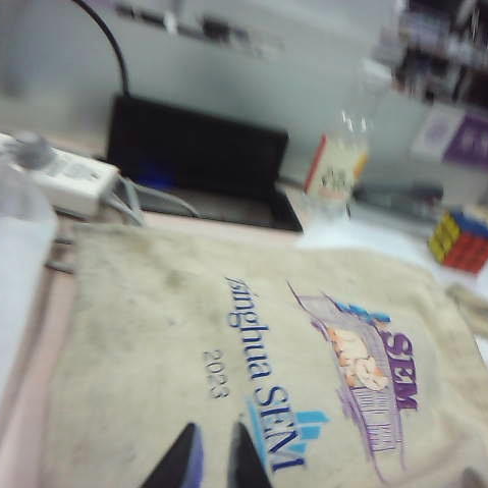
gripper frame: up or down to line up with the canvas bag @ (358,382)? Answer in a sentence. You'd move down.
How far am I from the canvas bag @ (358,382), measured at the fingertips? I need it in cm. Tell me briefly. Something like 26.9 cm.
